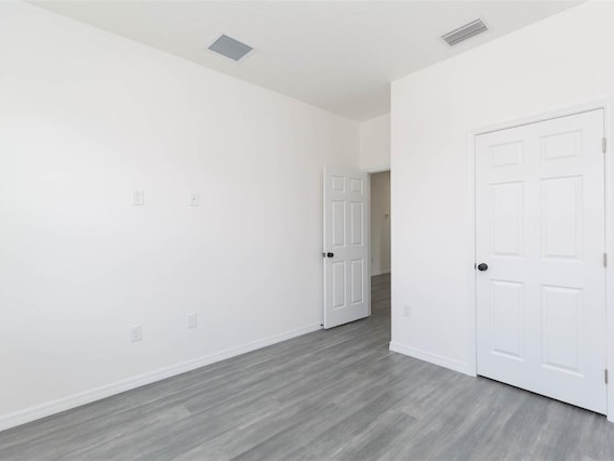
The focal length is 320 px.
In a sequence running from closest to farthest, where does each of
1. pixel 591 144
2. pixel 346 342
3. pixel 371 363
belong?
pixel 591 144, pixel 371 363, pixel 346 342

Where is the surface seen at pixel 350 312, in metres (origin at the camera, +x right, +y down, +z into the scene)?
(0.60, 1.12, 4.35)

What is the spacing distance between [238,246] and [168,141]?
3.96 ft

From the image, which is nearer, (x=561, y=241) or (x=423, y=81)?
(x=561, y=241)

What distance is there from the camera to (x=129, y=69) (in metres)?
2.70

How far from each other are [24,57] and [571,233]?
13.4ft

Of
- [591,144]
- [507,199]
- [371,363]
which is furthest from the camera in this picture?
[371,363]

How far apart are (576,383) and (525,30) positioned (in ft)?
8.82

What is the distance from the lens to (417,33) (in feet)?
8.31

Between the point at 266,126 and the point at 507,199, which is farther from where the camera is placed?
the point at 266,126

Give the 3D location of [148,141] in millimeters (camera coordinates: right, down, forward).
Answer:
(-1372, -774, 2805)

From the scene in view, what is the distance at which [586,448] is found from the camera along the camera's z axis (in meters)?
1.83

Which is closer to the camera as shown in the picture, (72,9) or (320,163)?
(72,9)

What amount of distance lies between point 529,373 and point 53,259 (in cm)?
372

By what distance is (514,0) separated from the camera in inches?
85.1

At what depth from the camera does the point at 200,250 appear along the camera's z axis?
10.2 ft

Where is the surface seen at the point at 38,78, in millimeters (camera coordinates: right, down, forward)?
(-1909, -1081, 2321)

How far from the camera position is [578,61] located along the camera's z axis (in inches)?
87.6

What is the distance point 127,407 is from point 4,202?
5.48 feet

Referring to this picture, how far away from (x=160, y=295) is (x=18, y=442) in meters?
1.22

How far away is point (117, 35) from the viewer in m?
2.63

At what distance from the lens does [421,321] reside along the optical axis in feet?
10.4

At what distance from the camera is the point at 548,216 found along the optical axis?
7.77ft
